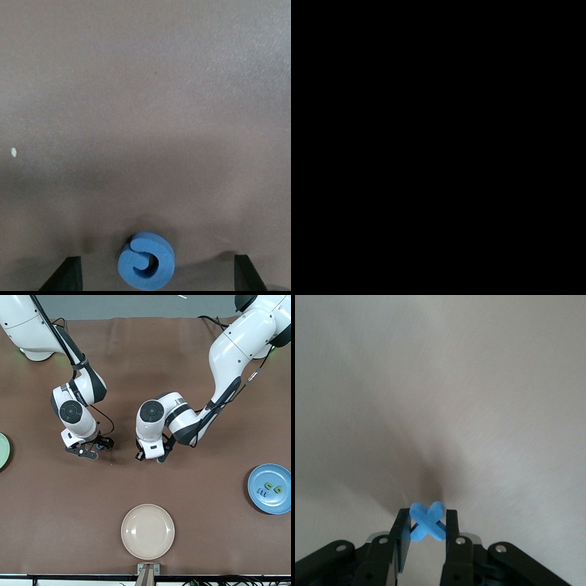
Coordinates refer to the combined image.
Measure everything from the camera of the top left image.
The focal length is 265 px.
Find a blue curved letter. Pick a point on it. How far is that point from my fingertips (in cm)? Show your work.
Where the fingertips would meet: at (157, 260), depth ≈ 16.4 cm
Blue curved letter: at (147, 262), depth ≈ 14.6 cm
Forward = object depth - fingertip depth = 14.6 - 16.4 = -1.8 cm
Right of the fingertips ≈ -0.5 cm
Down from the fingertips ≈ -0.6 cm
Straight-line distance = √(forward² + right² + down²) = √((-1.8)² + (-0.5)² + (-0.6)²) = 2.0 cm
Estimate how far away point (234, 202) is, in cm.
14.8
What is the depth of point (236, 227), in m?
0.150
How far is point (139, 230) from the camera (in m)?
0.153
